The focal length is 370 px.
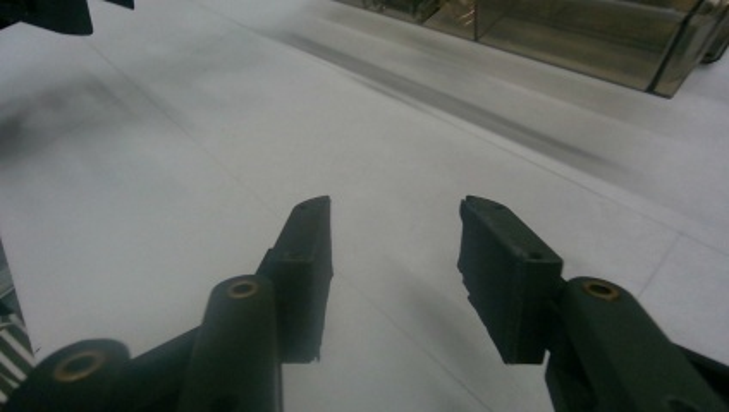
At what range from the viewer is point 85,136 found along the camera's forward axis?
241 millimetres

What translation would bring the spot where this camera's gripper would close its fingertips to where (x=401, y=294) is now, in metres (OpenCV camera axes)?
(0.005, 0.024, 0.027)

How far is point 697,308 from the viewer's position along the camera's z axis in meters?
0.117

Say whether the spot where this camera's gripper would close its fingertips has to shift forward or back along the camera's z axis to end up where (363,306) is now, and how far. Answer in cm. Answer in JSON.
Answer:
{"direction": "forward", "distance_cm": 2.7}

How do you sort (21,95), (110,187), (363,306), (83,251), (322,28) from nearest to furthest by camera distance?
(363,306) < (83,251) < (110,187) < (322,28) < (21,95)

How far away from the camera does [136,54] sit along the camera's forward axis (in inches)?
11.66

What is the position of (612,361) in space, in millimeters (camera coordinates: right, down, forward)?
(34, 21, 51)

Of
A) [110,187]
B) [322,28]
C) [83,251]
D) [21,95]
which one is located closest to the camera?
[83,251]

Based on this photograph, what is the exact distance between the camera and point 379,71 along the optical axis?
223 millimetres

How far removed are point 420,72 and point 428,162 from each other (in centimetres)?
7.0

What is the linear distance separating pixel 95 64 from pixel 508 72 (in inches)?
12.31

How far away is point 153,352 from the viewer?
0.216 feet

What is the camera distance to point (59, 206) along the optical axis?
0.205 m

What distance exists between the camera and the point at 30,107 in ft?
0.900

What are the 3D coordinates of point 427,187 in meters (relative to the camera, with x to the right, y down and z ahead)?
(0.029, -0.008, 0.166)

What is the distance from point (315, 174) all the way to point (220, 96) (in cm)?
10.3

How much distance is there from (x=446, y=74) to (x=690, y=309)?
0.152 metres

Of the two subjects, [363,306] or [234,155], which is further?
[234,155]

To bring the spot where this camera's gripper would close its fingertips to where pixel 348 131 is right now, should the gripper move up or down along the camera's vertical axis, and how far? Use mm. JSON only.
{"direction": "up", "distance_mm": 48}

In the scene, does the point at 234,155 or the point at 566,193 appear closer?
the point at 566,193

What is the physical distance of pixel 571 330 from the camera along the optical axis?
0.063m

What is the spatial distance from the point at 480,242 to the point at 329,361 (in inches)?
2.86

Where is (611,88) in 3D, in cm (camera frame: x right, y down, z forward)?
(12.1, -5.8, 18.0)

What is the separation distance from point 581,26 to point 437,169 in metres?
0.075

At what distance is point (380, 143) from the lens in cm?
18.7

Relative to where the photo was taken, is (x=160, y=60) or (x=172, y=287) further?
(x=160, y=60)

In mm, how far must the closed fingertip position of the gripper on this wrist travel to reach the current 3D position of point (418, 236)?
42
